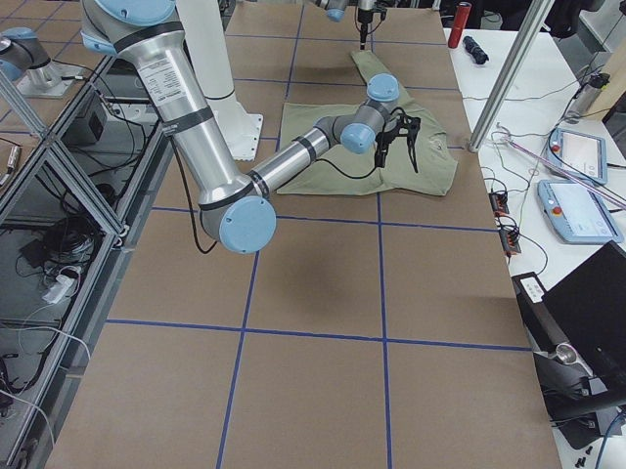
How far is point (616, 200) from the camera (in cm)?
141.3
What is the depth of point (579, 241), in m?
1.31
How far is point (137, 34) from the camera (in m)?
0.55
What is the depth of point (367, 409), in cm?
90.8
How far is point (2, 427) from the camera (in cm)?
151.9
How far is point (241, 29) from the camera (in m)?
2.00
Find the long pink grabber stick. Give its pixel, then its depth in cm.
(587, 185), 143.7 cm
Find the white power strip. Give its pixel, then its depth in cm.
(56, 293), 185.1 cm
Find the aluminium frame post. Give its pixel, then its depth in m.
(511, 73), 1.158 m
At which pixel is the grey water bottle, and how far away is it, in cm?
(587, 93), 166.3 cm
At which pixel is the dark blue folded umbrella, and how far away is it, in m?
(475, 52), 2.008 m
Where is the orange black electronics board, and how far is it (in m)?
(499, 199), 1.376 m
